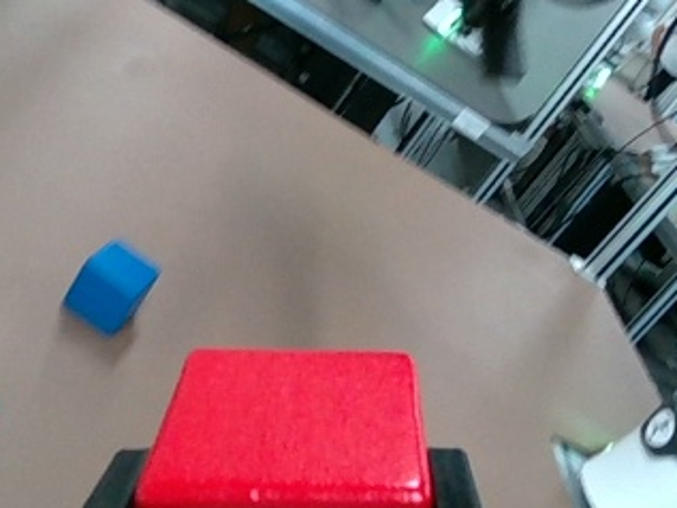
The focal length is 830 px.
Query: Which of the red block at (282, 506) and the blue block at (112, 282) is at the greater distance from the camera?
1: the red block
2: the blue block
Result: 2
Query: Across, is the blue block at (112, 282) bigger than 3 centimetres?
1: Yes
2: No
Result: 1
